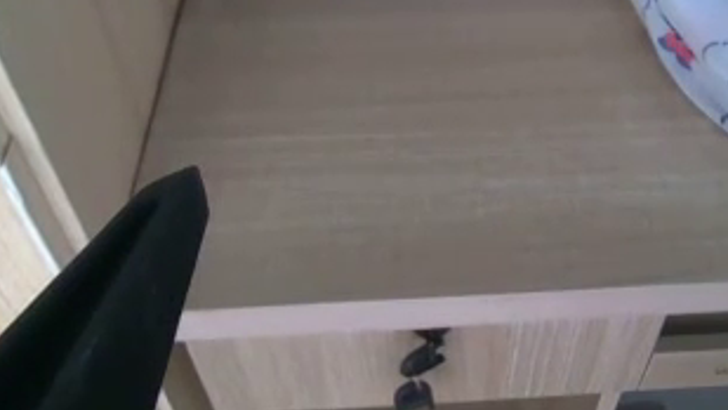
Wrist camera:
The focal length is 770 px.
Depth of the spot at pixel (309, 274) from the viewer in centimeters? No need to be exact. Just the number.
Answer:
43
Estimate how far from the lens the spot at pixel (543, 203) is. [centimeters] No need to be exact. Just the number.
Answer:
45
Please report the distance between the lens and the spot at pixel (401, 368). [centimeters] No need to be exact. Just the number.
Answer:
47
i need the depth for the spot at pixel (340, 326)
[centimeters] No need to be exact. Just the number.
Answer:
43
